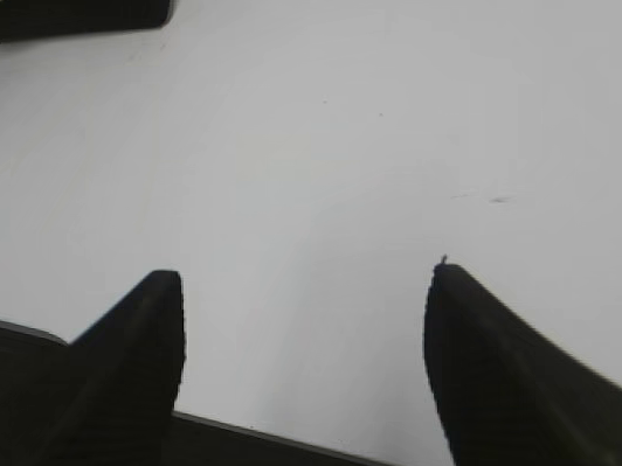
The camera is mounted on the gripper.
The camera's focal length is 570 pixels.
Along the camera's viewing axis, pixel [360, 27] is 17.5 inches out.
From the look of it, pixel [579, 407] is 2.8 inches from the camera.
Checking pixel [310, 210] against pixel [447, 11], the farther from the camera turns out to be pixel [447, 11].
Checking pixel [529, 30] against pixel [326, 283], the one with less depth is pixel [326, 283].
The distance from the camera to pixel [391, 209] comes out to 14.6 inches.
